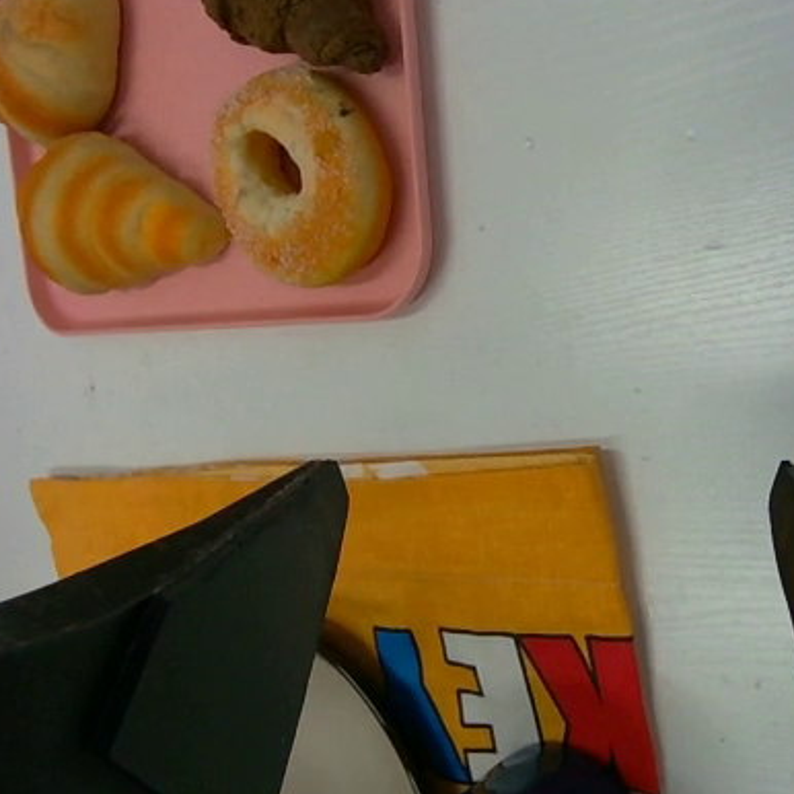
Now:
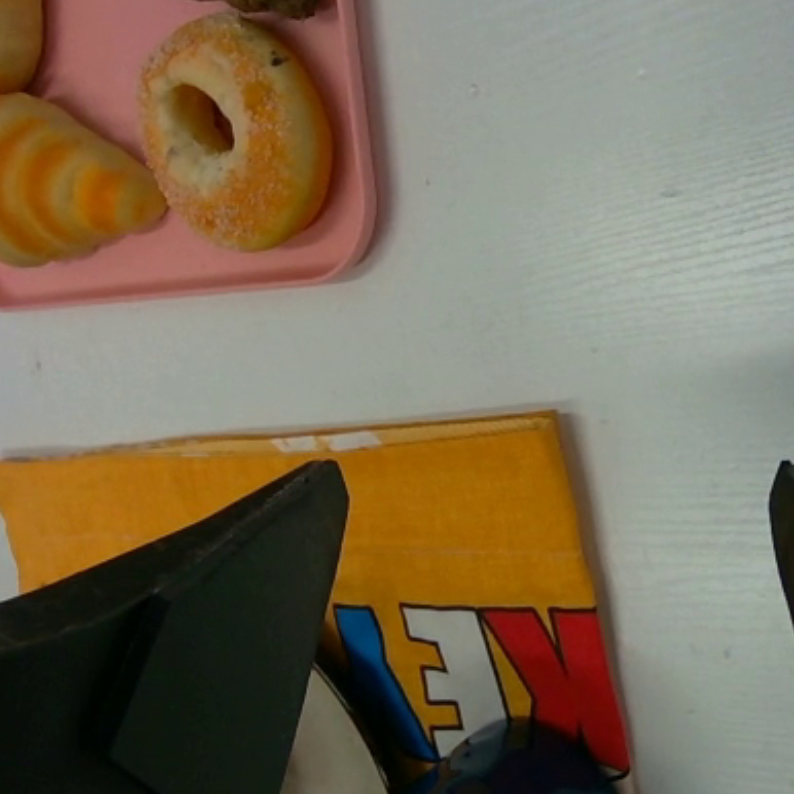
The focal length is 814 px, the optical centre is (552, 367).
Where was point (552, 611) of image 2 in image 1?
[589, 639]
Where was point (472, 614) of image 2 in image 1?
[510, 639]
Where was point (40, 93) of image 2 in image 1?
[110, 132]
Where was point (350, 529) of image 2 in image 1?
[394, 555]
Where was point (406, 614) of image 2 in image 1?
[445, 638]
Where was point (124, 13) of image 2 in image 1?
[196, 61]
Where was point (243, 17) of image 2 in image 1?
[314, 70]
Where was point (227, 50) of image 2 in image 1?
[299, 101]
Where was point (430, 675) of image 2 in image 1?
[467, 699]
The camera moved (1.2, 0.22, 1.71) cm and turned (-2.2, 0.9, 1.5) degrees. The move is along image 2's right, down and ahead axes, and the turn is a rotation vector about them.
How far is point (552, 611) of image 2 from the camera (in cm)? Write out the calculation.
Same point in image 1: (589, 639)
Lens distortion: small
Without the rotation = (589, 639) rotated by (2.2, -0.9, -1.5) degrees = (582, 604)
Disparity in x = 582 - 552 = 30 px
Pixels from centre = 582 - 552 = 30 px
Depth = (focal length * move right - pixels from centre * move ahead) / disparity = (814 * 1.2 - 30 * 1.71) / 30 = (976.8 - 51.3) / 30 = 925.5 / 30 = 30.9 cm
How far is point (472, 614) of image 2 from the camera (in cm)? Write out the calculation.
Same point in image 1: (510, 639)
Lens distortion: small
Without the rotation = (510, 639) rotated by (2.2, -0.9, -1.5) degrees = (504, 606)
Disparity in x = 504 - 472 = 32 px
Pixels from centre = 504 - 552 = -48 px
Depth = (focal length * move right - pixels from centre * move ahead) / disparity = (814 * 1.2 - (-48) * 1.71) / 32 = (976.8 - (-82.08)) / 32 = 1058.88 / 32 = 33.1 cm
